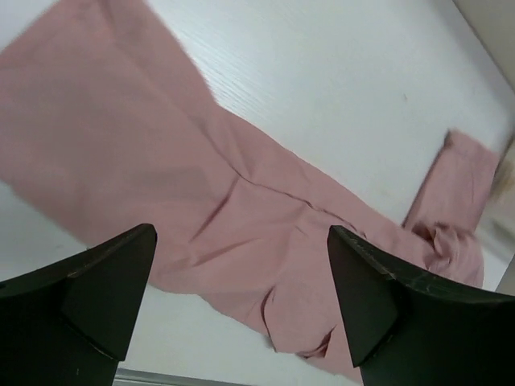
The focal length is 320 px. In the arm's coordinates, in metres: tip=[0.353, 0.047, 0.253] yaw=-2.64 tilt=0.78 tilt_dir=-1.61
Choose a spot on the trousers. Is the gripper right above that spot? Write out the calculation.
Trousers: at (160, 176)
Where the gripper would land: (151, 165)
Offset right in the picture ≈ 0.009 m
Offset up in the picture ≈ -0.013 m
Picture right, in the arm's axes = (cos(yaw), sin(yaw)) = (cos(-2.64), sin(-2.64)) = (-0.877, -0.481)
Picture up, in the arm's axes = (-sin(yaw), cos(yaw)) = (0.481, -0.877)
Move = offset right * picture right + offset up * picture up = 0.009 * (-0.877, -0.481) + (-0.013) * (0.481, -0.877) = (-0.014, 0.007) m
Goal = tip + move = (0.353, 0.047) + (-0.014, 0.007) = (0.339, 0.054) m
Length of the move = sqrt((-0.014)^2 + 0.007^2) = 0.016 m
Lined up (within 0.02 m)? 0.016 < 0.02, so yes
